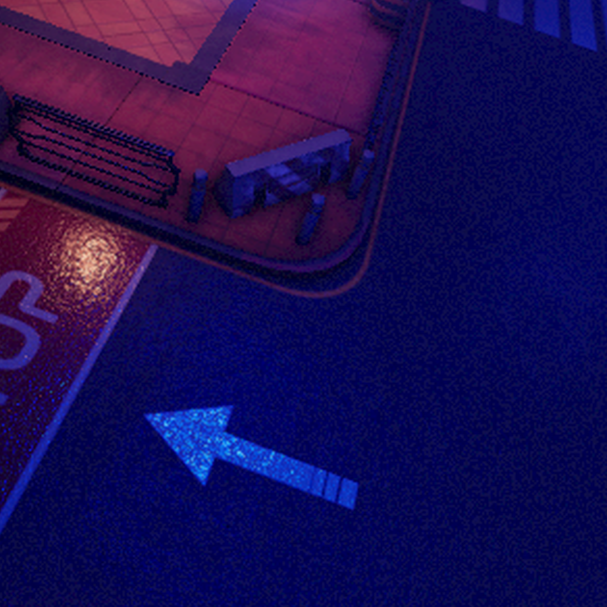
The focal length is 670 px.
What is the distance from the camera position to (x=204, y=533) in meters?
8.37

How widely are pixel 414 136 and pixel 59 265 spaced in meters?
7.70

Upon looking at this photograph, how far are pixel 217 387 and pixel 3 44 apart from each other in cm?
795

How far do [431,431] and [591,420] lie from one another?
2704 mm

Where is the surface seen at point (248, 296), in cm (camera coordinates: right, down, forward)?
(-88, -17, 1039)

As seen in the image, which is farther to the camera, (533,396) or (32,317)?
(533,396)

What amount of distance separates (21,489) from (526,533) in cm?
645

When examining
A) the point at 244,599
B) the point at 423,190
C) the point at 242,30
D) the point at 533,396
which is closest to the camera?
the point at 244,599

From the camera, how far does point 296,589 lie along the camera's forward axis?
8320 millimetres

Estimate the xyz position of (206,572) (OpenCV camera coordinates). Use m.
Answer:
(-1.14, 3.02, 8.15)

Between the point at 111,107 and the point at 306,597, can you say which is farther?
the point at 111,107

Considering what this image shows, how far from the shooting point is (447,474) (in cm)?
963

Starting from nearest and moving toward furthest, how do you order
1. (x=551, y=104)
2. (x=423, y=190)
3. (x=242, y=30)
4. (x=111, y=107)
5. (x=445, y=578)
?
(x=445, y=578) → (x=111, y=107) → (x=423, y=190) → (x=242, y=30) → (x=551, y=104)

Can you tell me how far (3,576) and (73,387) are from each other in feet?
7.46

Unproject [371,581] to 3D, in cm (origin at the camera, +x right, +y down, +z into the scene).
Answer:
(78, 323, 860)

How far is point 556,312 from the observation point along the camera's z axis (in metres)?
11.8

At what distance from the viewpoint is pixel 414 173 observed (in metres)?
13.0

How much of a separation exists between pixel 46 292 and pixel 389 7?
10.5 metres

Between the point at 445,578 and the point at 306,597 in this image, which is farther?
the point at 445,578

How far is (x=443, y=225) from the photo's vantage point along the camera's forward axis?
12.4m

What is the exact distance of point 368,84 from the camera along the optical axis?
13993mm

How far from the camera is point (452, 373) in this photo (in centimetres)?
1058

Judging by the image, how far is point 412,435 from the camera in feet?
32.2
